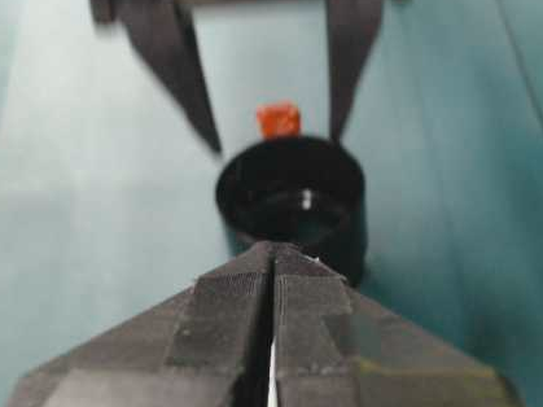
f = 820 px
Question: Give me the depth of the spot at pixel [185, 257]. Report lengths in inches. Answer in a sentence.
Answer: Along the camera's viewing axis, the spot at pixel [185, 257] is 17.6in out.

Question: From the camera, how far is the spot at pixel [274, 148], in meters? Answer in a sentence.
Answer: The spot at pixel [274, 148] lies at roughly 0.418m from the camera.

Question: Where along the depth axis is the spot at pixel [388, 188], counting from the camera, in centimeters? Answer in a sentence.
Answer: The spot at pixel [388, 188] lies at roughly 46.4cm from the camera.

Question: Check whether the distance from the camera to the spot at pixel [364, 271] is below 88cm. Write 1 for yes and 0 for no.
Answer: 1

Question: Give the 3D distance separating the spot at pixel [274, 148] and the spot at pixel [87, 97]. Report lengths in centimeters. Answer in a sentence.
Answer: The spot at pixel [274, 148] and the spot at pixel [87, 97] sit about 18.9cm from each other.

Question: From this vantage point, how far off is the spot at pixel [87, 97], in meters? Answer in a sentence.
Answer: The spot at pixel [87, 97] lies at roughly 0.554m from the camera.

